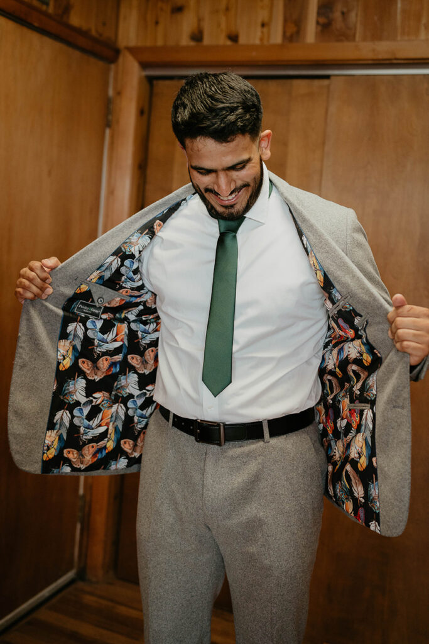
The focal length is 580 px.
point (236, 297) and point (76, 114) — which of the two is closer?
point (236, 297)

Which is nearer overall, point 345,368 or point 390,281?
point 345,368

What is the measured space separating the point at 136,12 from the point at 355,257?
1.68 m

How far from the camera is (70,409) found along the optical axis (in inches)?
65.3

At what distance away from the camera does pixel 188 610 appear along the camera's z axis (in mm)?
1416

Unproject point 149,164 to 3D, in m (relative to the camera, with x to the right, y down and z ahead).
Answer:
(-0.29, -0.69, 2.53)

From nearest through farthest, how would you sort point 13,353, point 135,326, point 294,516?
point 294,516, point 135,326, point 13,353

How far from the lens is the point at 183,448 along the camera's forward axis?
4.61 feet

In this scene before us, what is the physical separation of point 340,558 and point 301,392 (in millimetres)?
1207

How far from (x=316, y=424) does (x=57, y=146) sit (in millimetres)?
1486

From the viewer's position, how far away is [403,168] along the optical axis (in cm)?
214

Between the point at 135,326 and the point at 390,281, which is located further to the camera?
the point at 390,281

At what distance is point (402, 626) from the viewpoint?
2.23 m

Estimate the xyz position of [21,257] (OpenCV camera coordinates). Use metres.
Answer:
(-0.71, -0.24, 2.14)

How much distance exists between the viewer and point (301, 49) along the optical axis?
217 cm

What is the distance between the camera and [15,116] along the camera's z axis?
2031 millimetres

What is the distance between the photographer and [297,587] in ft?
4.38

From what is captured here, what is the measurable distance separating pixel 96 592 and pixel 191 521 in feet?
4.77

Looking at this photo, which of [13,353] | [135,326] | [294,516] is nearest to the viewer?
[294,516]

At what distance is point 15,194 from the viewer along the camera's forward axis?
2074 millimetres

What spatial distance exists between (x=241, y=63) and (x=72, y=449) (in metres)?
1.59

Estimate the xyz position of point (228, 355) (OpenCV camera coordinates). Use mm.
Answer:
(33, 76, 1334)

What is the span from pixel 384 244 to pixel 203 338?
1.07 metres
